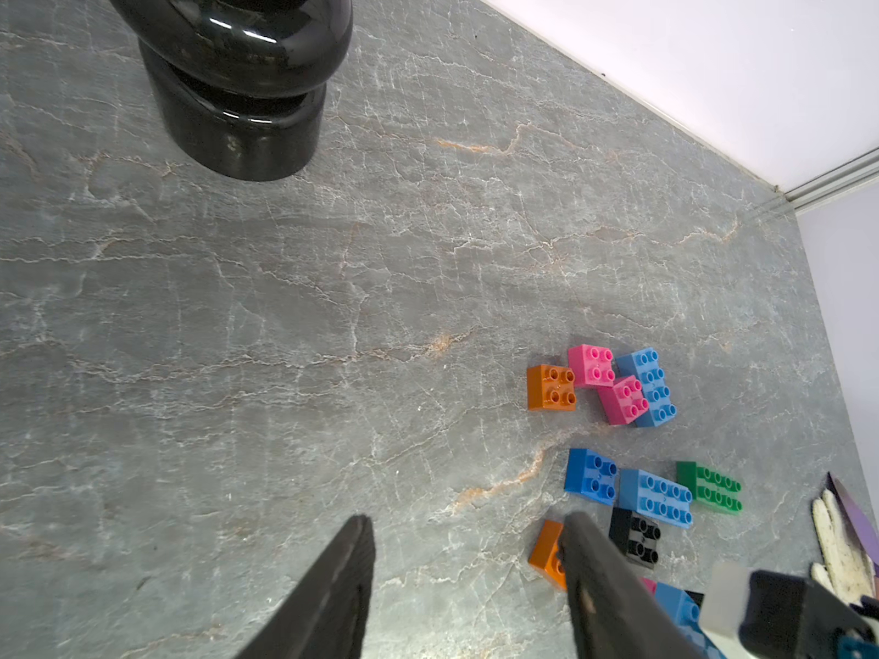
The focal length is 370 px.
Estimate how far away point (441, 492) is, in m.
0.247
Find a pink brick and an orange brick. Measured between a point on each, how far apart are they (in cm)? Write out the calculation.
Pink brick: at (590, 358), depth ≈ 31.1 cm
Orange brick: at (550, 380), depth ≈ 28.8 cm
Difference in the image plane ≈ 4.2 cm
Depth difference = 31.1 − 28.8 = 2.3 cm
Distance = √(difference in the image plane² + depth difference²) = √(4.2² + 2.3²) = 4.8 cm
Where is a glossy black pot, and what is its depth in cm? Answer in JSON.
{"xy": [243, 60], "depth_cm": 16.5}
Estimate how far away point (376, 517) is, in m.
0.225
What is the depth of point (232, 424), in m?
0.203
